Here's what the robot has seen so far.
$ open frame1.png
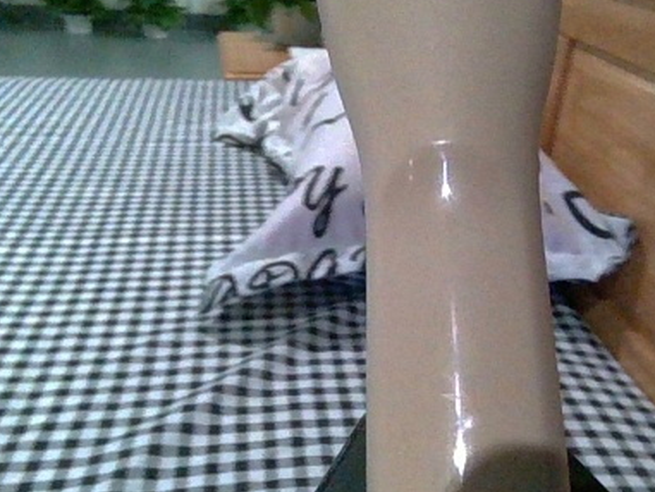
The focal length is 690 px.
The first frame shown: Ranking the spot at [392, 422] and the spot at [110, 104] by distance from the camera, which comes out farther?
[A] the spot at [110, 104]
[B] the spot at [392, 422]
A

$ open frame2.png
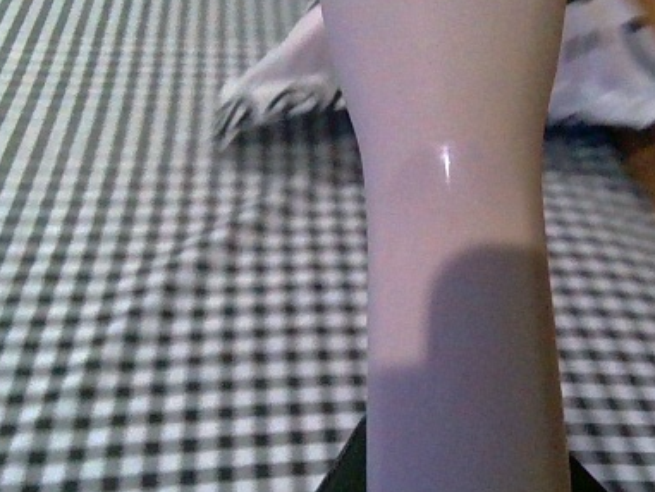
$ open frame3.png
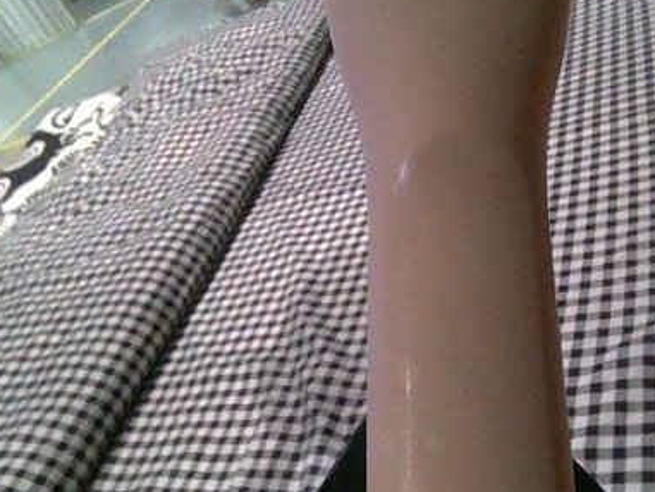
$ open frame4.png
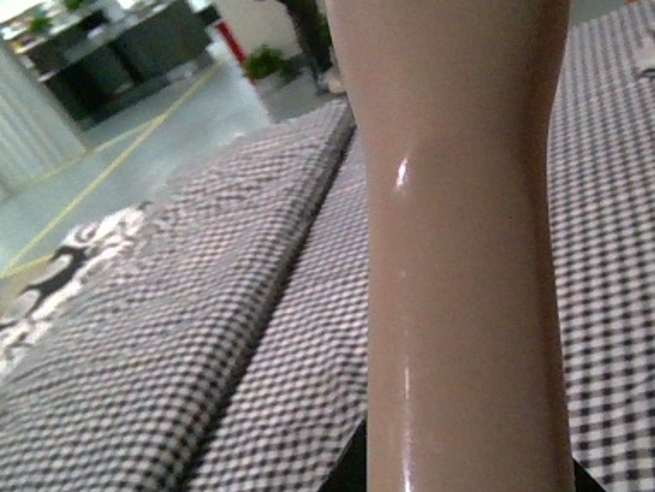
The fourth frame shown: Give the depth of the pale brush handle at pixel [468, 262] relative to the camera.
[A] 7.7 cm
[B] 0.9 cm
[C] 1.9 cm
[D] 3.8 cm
A

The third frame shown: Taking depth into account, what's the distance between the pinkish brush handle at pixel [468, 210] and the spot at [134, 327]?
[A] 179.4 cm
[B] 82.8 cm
B

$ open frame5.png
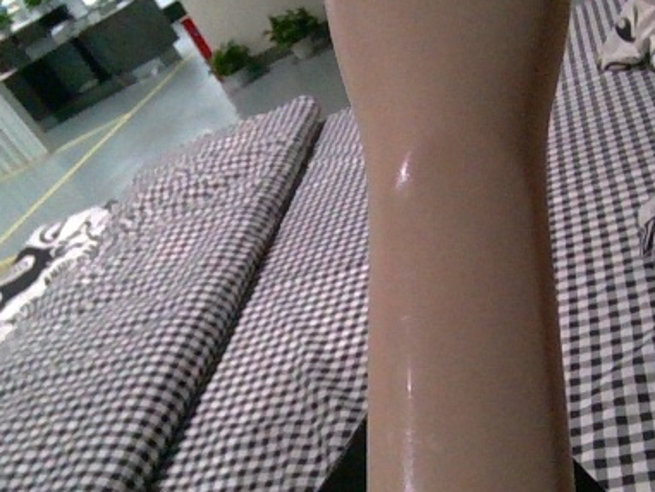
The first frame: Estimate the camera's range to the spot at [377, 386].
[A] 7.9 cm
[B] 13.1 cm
A

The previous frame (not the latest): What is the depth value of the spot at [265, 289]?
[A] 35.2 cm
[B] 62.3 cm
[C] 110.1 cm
C

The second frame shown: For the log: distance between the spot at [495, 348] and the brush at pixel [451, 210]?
1.9 cm

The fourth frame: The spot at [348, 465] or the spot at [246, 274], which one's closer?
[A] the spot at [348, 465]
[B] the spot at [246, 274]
A

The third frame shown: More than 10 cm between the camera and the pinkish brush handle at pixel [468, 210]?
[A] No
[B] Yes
A

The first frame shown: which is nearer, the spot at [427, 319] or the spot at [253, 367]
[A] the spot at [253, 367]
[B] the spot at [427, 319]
B

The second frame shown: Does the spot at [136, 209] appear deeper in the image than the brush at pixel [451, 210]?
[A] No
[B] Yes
B

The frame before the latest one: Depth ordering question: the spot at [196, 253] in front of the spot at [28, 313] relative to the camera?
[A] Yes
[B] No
A

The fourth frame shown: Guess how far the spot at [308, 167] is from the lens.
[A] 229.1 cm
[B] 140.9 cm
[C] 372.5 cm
B

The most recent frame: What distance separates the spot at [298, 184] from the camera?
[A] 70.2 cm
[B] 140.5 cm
B

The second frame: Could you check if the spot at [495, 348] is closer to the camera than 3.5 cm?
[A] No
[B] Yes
A

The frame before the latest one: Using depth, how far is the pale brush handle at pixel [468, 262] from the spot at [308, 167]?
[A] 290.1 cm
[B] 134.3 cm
B

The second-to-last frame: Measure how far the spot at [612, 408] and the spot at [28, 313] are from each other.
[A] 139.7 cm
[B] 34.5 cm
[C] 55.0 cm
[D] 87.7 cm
A

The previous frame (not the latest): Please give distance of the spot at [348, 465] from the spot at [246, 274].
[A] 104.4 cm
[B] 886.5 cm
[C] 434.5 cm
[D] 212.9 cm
A

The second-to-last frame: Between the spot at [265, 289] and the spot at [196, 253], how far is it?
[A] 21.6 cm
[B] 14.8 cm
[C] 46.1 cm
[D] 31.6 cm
A

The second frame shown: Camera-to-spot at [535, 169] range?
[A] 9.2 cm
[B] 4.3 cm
A

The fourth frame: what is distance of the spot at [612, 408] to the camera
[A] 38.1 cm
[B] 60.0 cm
B

